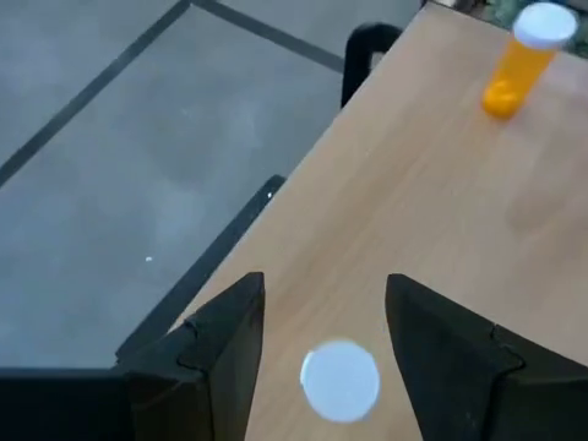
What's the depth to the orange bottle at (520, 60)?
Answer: 0.7 feet
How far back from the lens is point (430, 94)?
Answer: 0.8 feet
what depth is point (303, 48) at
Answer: 5.2 feet
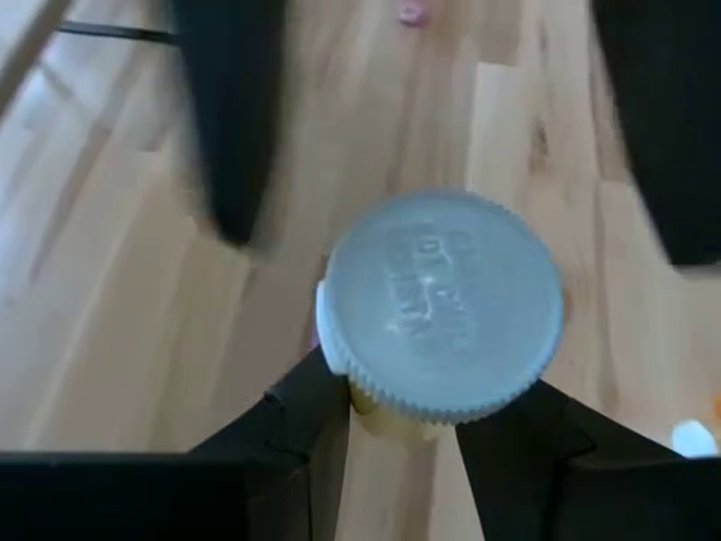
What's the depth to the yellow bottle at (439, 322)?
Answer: 0.2 feet
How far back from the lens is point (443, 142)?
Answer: 1.2 feet
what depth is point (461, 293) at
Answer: 0.2 feet
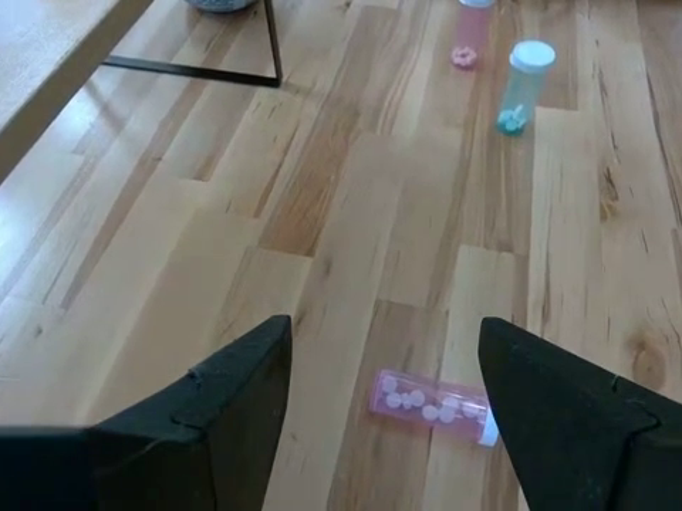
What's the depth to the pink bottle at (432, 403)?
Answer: 0.8 feet
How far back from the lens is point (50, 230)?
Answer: 1.0 feet
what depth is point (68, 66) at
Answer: 0.6 feet
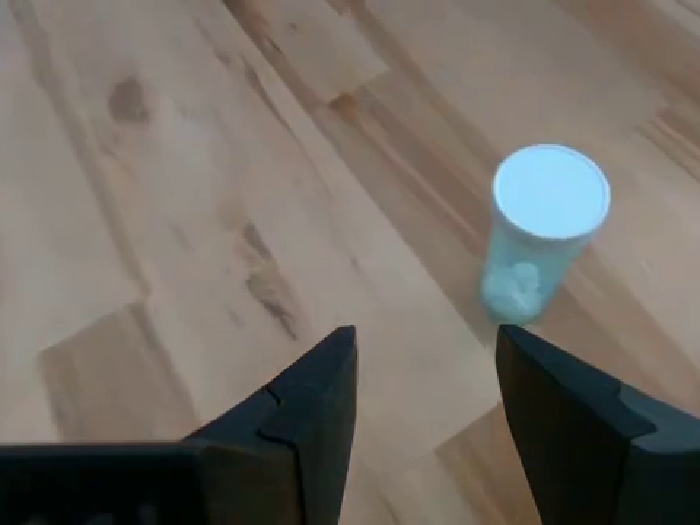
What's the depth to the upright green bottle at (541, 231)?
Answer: 0.3 feet
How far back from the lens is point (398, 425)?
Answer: 0.5 feet
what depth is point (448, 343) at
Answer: 0.5 feet
